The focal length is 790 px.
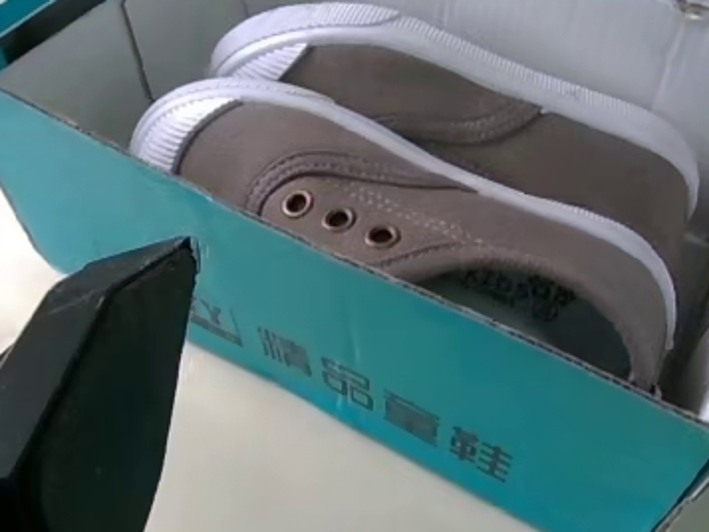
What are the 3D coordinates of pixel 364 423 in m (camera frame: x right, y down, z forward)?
(0.003, 0.044, 0.219)

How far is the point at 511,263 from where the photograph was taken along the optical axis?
0.617ft

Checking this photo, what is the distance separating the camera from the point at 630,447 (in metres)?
0.153

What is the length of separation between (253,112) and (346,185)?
3.5cm

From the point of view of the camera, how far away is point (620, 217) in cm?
21.7

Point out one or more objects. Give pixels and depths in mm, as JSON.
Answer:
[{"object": "shoebox", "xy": [418, 427], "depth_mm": 202}]

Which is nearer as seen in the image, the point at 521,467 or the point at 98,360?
the point at 98,360

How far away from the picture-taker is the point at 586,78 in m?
0.253

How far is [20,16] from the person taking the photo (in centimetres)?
21.8

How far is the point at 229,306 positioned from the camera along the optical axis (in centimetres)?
20.9

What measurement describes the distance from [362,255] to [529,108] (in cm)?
7.8

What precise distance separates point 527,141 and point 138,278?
0.164 m

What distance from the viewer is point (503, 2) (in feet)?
0.829

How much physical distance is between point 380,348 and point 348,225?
0.112 ft

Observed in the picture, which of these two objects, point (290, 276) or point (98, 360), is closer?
point (98, 360)

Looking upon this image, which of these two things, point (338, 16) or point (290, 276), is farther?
point (338, 16)

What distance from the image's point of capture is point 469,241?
0.191 m

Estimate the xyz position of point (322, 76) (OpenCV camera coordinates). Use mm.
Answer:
(-10, -57, 236)
